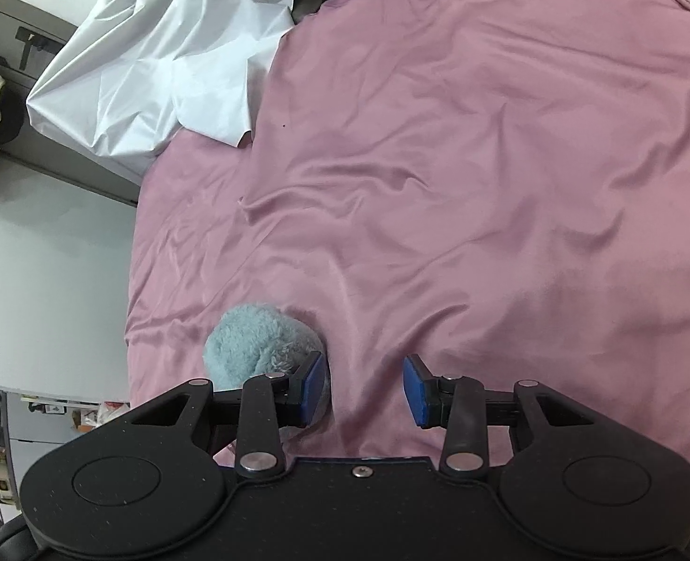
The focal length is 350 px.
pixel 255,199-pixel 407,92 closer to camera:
pixel 407,92
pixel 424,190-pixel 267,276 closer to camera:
pixel 424,190
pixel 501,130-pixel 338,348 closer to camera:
pixel 501,130
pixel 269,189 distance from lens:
31 centimetres
